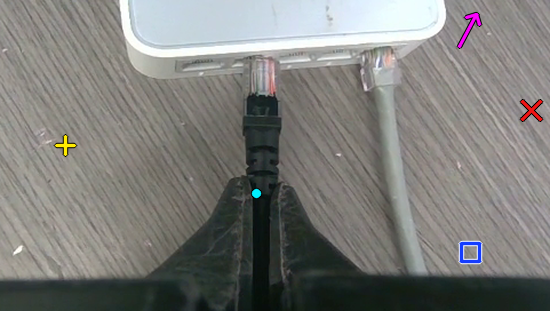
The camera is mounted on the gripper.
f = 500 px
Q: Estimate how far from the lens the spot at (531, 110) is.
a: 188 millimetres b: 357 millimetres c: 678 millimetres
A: a
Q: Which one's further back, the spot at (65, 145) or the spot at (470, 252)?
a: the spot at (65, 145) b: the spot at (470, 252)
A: b
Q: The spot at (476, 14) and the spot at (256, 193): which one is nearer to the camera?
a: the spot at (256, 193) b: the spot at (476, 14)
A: a
